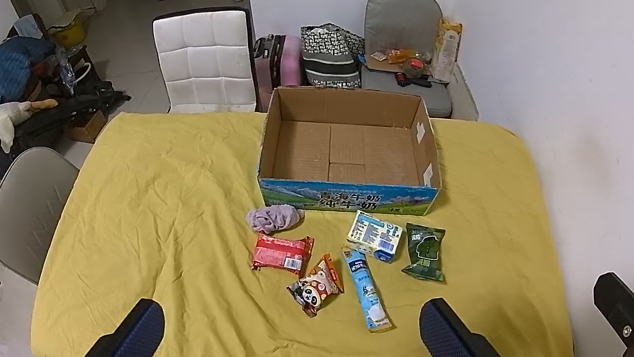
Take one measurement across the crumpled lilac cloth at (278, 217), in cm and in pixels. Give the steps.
Real size: about 10.4 cm
Opposite edges: (248, 224), (303, 212)
Apparent size = sqrt((303 - 248)^2 + (224 - 212)^2) = 56 px
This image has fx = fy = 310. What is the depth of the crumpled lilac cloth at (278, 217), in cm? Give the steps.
Depth = focal length * real size / apparent size = 310 * 10.4 / 56 = 57.6 cm
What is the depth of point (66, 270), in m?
0.55
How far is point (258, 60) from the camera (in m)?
1.24
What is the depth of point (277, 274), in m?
0.55
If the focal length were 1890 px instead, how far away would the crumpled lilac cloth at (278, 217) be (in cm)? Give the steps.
Depth = focal length * real size / apparent size = 1890 * 10.4 / 56 = 351.0 cm
